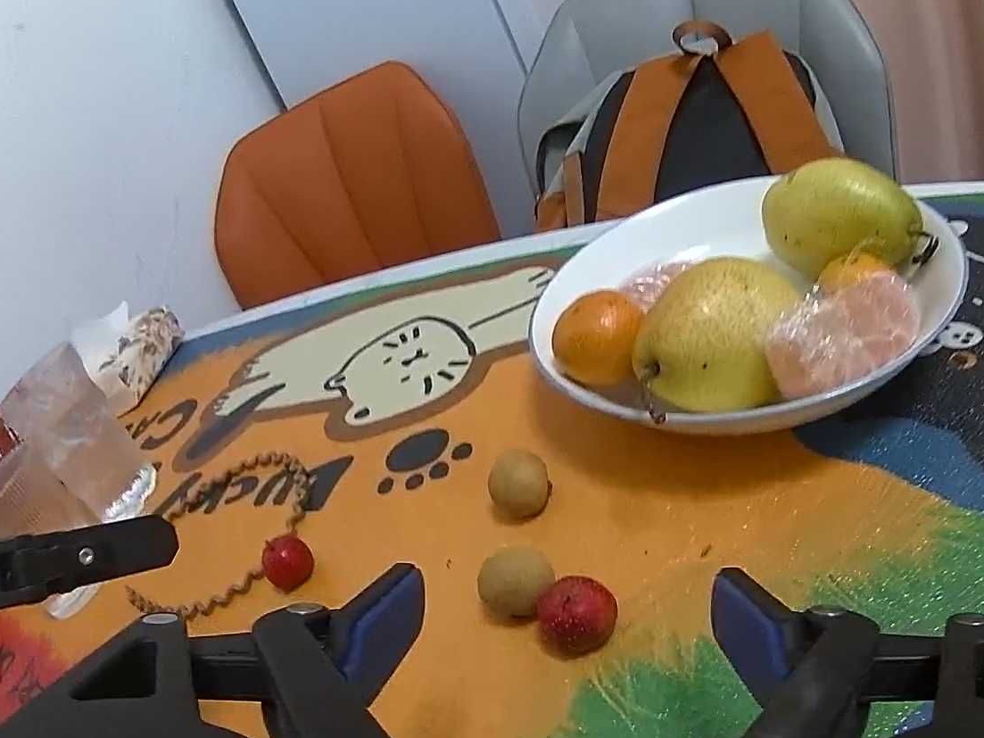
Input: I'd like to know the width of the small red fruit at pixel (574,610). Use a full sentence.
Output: A grasp on the small red fruit at pixel (574,610) requires a jaw opening of about 2.6cm.
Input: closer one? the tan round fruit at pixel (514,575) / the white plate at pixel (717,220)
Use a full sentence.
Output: Looking at the tan round fruit at pixel (514,575) and the white plate at pixel (717,220), the camera sits closer to the tan round fruit.
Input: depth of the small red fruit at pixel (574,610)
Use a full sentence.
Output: The small red fruit at pixel (574,610) lies at roughly 20.8cm from the camera.
